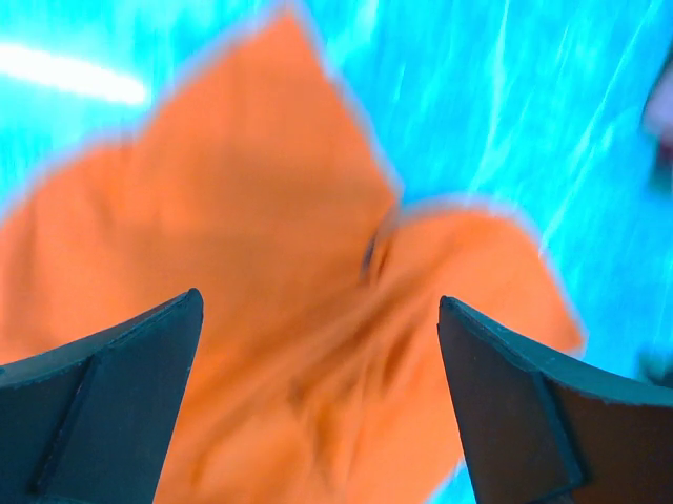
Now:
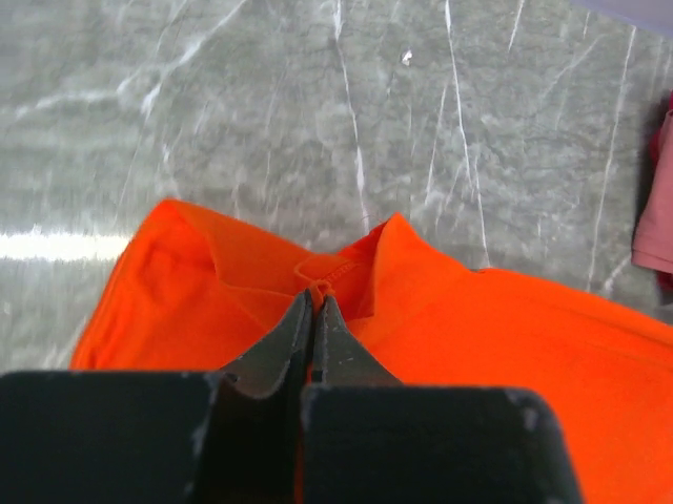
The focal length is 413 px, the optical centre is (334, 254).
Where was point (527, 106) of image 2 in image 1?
out of view
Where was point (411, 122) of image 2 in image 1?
out of view
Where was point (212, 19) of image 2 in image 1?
out of view
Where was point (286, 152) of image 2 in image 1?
out of view
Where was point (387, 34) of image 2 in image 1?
out of view
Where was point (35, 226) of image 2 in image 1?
out of view
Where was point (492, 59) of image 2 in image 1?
out of view
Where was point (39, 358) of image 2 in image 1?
out of view
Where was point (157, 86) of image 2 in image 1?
out of view
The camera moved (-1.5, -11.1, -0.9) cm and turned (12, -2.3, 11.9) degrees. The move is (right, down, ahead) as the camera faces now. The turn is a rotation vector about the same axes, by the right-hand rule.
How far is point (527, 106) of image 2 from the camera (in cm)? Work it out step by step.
Same point in image 1: out of view, so can't triangulate
Depth ≈ 36.3 cm
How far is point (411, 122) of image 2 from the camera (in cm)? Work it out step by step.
Same point in image 1: out of view, so can't triangulate
Depth ≈ 31.7 cm
